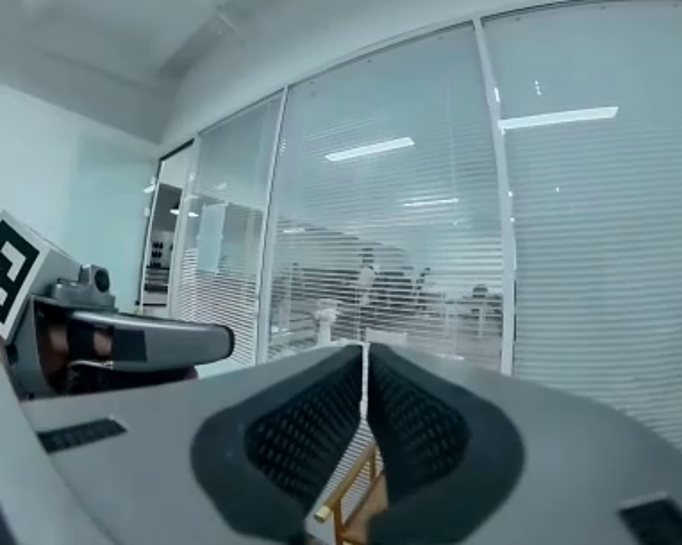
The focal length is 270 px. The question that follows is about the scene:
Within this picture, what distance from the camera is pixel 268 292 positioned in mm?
1290

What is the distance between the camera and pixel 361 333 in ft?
3.354

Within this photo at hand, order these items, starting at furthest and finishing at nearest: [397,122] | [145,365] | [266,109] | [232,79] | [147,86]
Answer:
[147,86]
[232,79]
[266,109]
[397,122]
[145,365]

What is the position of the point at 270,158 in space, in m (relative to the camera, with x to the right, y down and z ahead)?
(-0.389, -0.598, 1.335)

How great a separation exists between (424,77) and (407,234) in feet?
2.192

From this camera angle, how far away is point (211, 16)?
5.091ft

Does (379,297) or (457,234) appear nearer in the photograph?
(457,234)

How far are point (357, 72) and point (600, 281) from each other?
1304mm

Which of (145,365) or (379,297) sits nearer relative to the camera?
(145,365)

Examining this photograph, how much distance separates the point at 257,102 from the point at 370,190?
42.09 inches

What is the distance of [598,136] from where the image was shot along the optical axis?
55.3 cm

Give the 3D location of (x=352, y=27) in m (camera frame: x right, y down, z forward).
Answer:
(0.037, -1.283, 1.059)

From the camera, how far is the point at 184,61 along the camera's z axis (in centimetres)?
207.7

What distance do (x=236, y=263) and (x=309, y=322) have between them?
1.882ft

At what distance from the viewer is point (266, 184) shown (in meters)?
1.334

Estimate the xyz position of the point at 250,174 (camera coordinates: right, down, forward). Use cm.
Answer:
(-52.0, -53.8, 142.0)

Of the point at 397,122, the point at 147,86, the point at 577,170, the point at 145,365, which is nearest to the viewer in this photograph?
the point at 145,365

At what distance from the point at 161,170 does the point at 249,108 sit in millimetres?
1485

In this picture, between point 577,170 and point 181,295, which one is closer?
point 577,170

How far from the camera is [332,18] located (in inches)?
44.73

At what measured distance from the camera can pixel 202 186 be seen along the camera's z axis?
171.9 centimetres

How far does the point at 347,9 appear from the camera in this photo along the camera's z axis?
1083 mm

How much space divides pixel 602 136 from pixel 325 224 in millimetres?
1076
